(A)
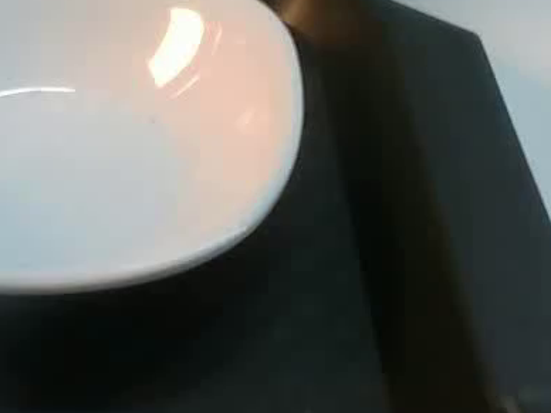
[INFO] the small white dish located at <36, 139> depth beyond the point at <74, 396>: 2.4 in
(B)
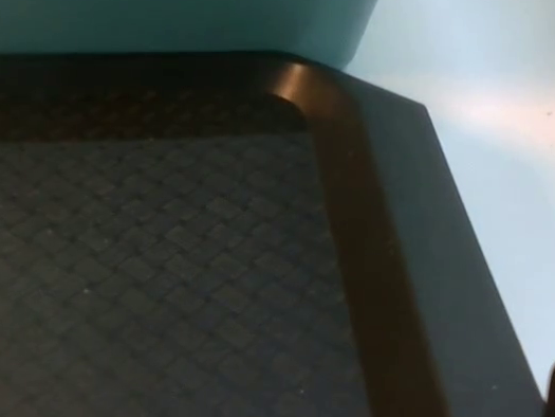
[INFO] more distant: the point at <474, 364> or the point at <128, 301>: the point at <128, 301>
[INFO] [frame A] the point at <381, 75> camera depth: 13.0 in
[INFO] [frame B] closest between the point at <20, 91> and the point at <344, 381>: the point at <344, 381>
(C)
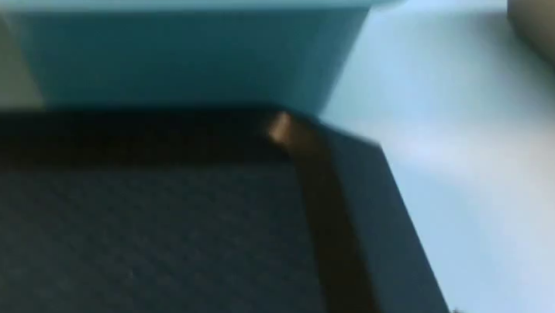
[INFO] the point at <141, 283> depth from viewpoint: 11.2 in
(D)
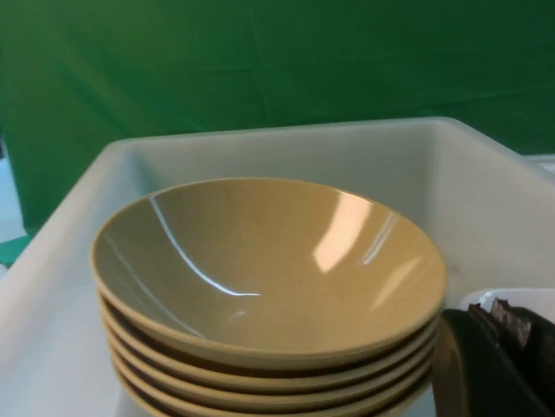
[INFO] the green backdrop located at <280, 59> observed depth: 24.9 in
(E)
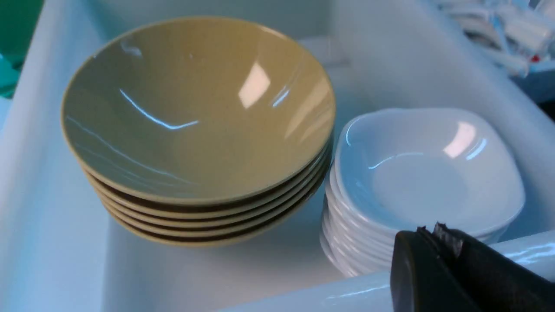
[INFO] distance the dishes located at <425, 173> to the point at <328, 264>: 4.9 in
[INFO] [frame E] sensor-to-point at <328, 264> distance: 14.6 in
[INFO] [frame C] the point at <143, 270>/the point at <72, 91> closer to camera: the point at <143, 270>
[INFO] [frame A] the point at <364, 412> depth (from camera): 10.6 in
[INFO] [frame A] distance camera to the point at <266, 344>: 11.0 in
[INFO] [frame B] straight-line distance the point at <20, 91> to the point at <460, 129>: 6.8 in
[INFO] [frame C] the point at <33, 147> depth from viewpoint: 14.1 in
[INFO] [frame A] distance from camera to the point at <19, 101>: 13.2 in
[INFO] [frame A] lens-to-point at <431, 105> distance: 12.3 in
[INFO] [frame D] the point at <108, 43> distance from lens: 24.7 in
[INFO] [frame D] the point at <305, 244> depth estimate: 16.4 in
